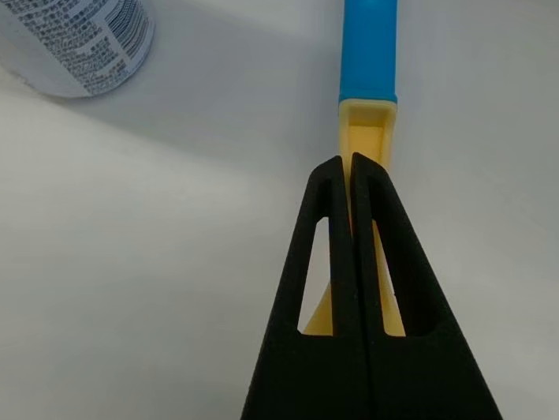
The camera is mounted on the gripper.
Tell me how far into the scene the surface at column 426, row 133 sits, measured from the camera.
0.218 metres
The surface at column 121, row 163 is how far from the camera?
0.210 metres
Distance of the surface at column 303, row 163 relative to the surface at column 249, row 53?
0.055 metres
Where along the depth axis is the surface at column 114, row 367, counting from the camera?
0.197 metres
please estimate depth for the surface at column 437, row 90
0.222 metres
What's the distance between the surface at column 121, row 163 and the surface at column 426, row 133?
0.129 metres
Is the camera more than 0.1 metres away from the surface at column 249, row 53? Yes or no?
Yes
